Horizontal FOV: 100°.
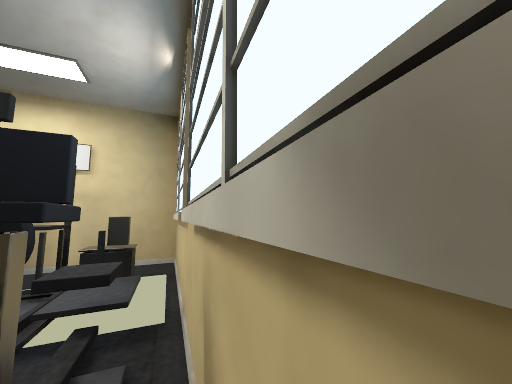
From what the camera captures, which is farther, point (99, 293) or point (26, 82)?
point (26, 82)

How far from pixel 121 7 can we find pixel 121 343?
3.037 metres

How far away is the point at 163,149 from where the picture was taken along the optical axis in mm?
4355

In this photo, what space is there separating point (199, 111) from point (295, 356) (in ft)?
3.472

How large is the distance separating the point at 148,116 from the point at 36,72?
1598mm

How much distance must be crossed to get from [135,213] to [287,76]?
4.475 meters

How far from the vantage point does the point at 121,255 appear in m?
2.728

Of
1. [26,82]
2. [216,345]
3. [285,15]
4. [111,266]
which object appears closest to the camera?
[285,15]

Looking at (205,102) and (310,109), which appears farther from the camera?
(205,102)

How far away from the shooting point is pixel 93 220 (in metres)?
3.784

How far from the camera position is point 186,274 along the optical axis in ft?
5.645

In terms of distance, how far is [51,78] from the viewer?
3.262 metres

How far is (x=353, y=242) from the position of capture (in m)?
0.092

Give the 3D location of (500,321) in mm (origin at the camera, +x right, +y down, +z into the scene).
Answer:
(117, 62, 102)

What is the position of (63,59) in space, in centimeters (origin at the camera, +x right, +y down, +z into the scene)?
(-256.7, -176.7, 284.8)

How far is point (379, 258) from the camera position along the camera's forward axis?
8.0cm

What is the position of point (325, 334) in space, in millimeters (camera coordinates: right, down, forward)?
(69, 142, 213)

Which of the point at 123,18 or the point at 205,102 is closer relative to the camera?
the point at 205,102

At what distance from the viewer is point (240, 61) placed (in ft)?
1.399

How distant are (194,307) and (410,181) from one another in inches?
52.56

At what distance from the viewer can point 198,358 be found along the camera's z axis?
3.208 ft

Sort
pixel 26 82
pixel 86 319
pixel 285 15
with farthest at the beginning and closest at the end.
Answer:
pixel 26 82, pixel 86 319, pixel 285 15

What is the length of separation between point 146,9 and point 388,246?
3.076 meters
